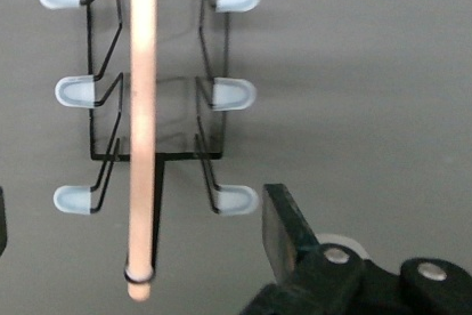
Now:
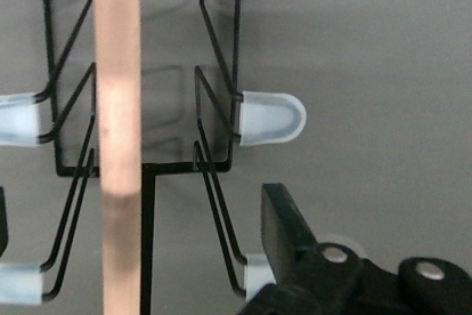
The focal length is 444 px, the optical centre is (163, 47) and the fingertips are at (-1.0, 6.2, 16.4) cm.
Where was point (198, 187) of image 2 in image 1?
[197, 171]
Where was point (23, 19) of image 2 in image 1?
[71, 41]
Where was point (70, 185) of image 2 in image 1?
[101, 165]
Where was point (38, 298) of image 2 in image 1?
[88, 210]
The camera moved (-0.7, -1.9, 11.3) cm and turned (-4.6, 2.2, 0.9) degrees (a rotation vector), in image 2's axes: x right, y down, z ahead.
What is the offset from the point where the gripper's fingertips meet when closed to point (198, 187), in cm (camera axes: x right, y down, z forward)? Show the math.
In image 1: (197, 171)
Lens distortion: small
With the camera's turn undone = (197, 171) rotated by (4.6, -2.2, -0.9) degrees = (181, 133)
Shift in y = 133 - 187 = -54 px
Pixels from centre = 133 - 47 = 86 px
Depth = (focal length * move down - pixels from centre * move ahead) / shift = (444 * (-1.9) - 86 * 11.3) / (-54) = (-843.6 - 971.8) / (-54) = -1815.4 / (-54) = 33.6 cm
Right of the camera = (x - centre x) * depth / focal length = (198 - 163) * 33.6 / 444 = 2.6 cm
Down from the camera = (y - centre y) * depth / focal length = (187 - 47) * 33.6 / 444 = 10.6 cm
From the fingertips = (right, down, depth) - fingertips = (2.6, 10.6, 33.6) - (-1.0, 6.2, 16.4) = (3.6, 4.4, 17.2) cm
Between the fingers? no
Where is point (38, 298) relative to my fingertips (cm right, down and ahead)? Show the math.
In image 1: (88, 210)
Lens distortion: small
With the camera's turn undone = (88, 210) rotated by (4.6, -2.2, -0.9) degrees = (75, 173)
Shift in y = 173 - 298 = -125 px
Pixels from centre = 173 - 47 = 126 px
Depth = (focal length * move down - pixels from centre * move ahead) / shift = (444 * (-1.9) - 126 * 11.3) / (-125) = (-843.6 - 1423.8) / (-125) = -2267.4 / (-125) = 18.1 cm
Right of the camera ≈ -5.2 cm
Down from the camera ≈ 10.4 cm
From the fingertips = (right, down, depth) - fingertips = (-5.2, 10.4, 18.1) - (-1.0, 6.2, 16.4) = (-4.2, 4.2, 1.7) cm
Between the fingers? no
